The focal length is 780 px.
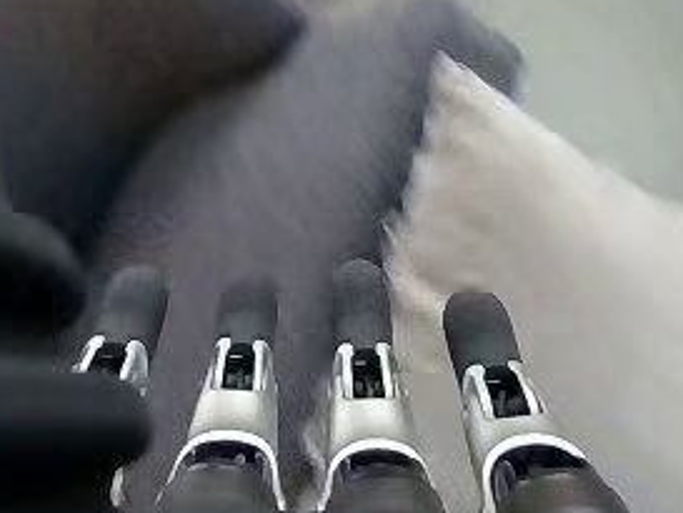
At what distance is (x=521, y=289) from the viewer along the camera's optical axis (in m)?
0.59

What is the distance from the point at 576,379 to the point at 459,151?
18.9cm

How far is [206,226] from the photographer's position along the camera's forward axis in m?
0.82

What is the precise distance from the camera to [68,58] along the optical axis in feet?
3.30

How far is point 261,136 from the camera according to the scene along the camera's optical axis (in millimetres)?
815

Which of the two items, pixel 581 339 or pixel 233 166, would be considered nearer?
pixel 581 339

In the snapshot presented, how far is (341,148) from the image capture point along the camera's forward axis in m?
0.70

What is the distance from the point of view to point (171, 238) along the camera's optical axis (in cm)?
87.7

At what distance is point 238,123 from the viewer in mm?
872

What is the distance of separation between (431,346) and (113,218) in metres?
0.60

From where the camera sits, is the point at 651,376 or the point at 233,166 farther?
the point at 233,166

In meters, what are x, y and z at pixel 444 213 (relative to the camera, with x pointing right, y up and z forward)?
(0.080, 0.036, 0.626)

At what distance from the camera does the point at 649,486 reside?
0.59 metres

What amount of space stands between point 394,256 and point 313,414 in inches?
5.43

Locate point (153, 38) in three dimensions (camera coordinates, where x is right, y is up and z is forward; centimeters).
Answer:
(-23.6, 27.2, 92.9)

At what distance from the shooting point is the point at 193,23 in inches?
34.58

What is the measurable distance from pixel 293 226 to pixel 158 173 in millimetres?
364

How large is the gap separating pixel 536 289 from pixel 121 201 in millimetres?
654

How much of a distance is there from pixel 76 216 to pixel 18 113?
169 mm

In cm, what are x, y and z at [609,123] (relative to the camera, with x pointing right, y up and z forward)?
(33.1, 17.0, 99.4)
